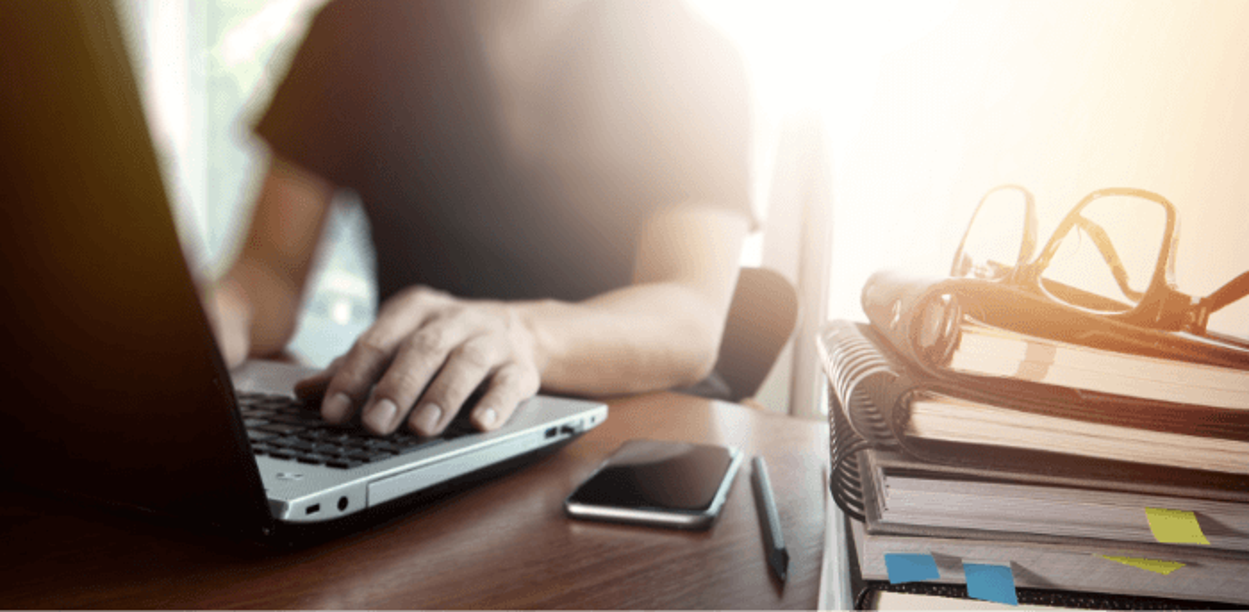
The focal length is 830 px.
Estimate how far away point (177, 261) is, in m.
0.268
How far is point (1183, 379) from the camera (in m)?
0.294
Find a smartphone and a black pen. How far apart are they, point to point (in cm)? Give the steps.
Smartphone: at (659, 484), depth ~ 44.9 cm
Black pen: at (769, 520), depth ~ 41.9 cm
Offset in the image plane ~ 5.6 cm
Depth offset = 44.9 - 41.9 = 3.0 cm
Straight-line distance = sqrt(offset in the image plane**2 + depth offset**2) = sqrt(5.6**2 + 3.0**2) = 6.4 cm
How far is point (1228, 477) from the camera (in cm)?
30.3
